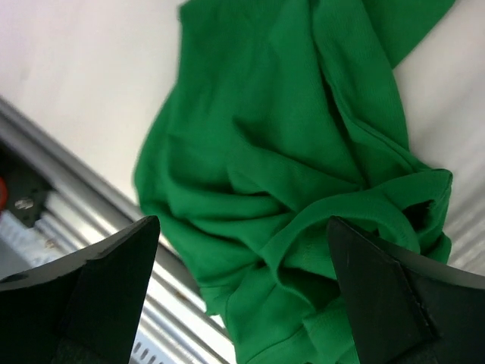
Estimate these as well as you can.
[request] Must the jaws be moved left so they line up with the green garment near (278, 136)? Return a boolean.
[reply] False
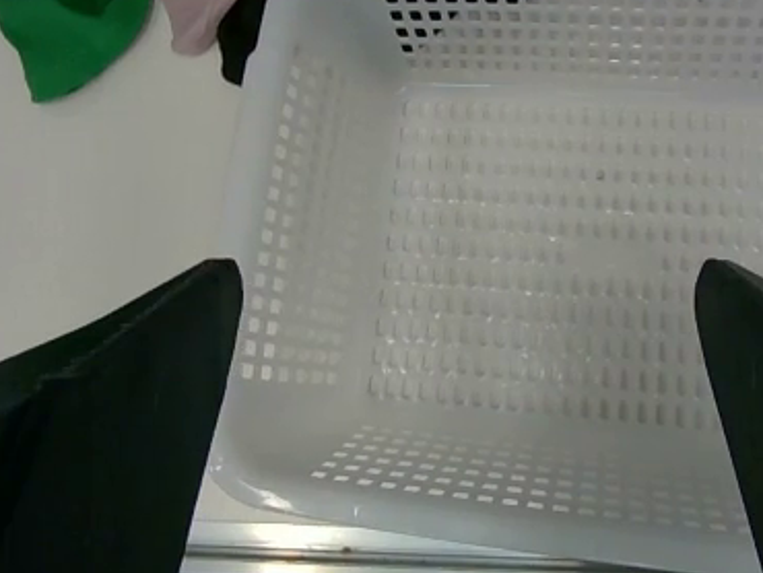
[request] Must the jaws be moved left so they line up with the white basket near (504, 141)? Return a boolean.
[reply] False
